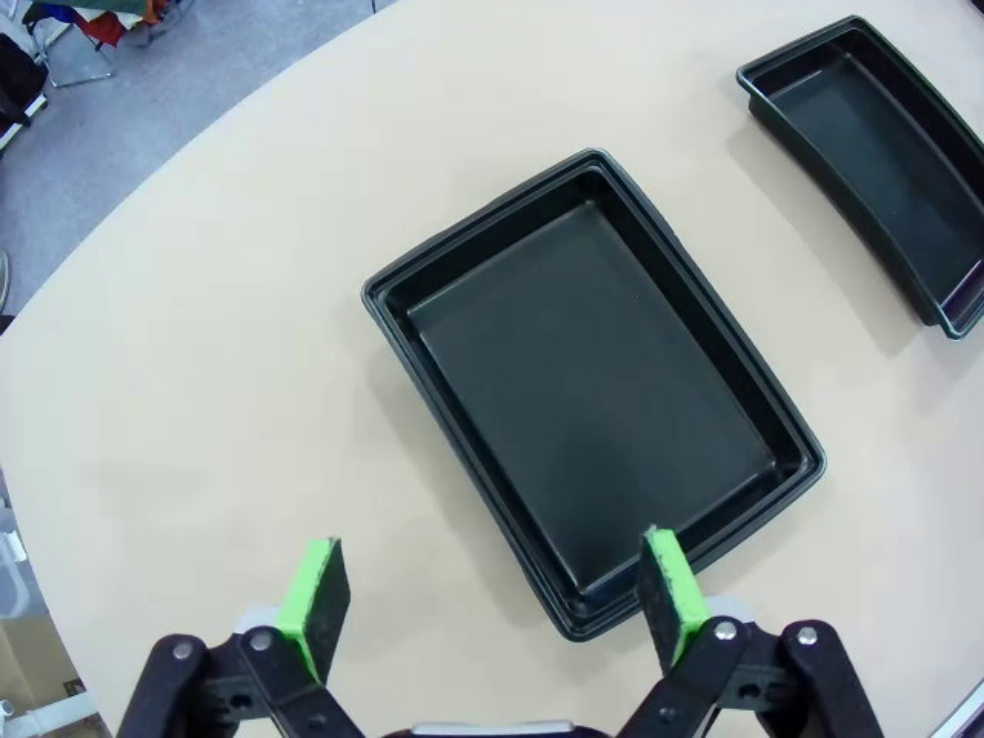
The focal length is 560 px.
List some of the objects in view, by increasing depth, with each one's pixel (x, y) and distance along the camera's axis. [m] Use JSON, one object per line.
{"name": "black plastic tray", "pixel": [901, 166], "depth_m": 0.261}
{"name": "black plastic tray", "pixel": [591, 383], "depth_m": 0.262}

